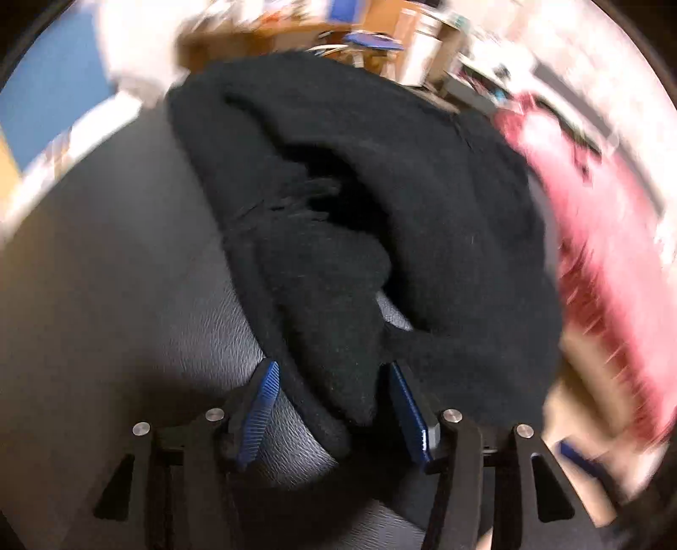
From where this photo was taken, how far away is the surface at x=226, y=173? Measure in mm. around 169 millimetres
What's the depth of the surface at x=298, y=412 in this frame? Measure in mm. around 112 millimetres
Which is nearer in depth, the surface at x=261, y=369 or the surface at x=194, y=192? the surface at x=261, y=369
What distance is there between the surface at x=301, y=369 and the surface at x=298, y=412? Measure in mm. around 21 millimetres
